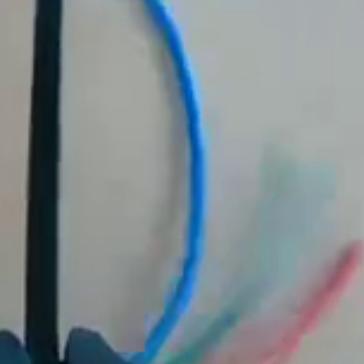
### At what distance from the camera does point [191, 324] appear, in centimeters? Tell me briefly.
Seen from the camera, point [191, 324] lies at a depth of 13.3 centimeters.

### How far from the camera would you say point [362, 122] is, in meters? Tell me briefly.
In camera coordinates, point [362, 122] has a depth of 0.156 meters.

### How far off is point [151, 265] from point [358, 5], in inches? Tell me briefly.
The distance separating point [358, 5] and point [151, 265] is roughly 2.7 inches.

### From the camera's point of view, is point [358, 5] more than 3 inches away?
Yes

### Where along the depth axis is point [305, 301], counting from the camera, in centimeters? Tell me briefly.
Point [305, 301] appears at a camera distance of 14.1 centimeters.

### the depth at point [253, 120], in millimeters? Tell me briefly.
Looking through the camera, point [253, 120] is about 149 millimeters away.

